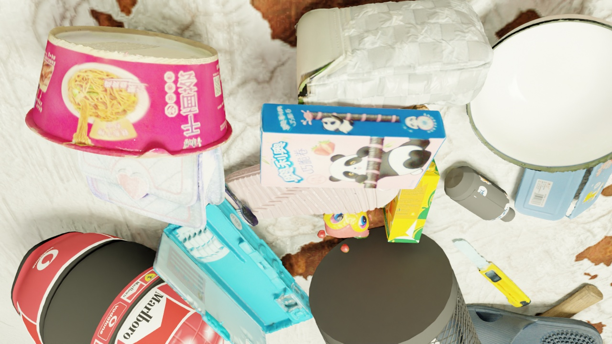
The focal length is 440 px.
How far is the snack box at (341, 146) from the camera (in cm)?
39.5
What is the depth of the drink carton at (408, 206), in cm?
54.7
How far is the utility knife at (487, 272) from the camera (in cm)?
69.7
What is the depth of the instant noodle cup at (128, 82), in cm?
39.6
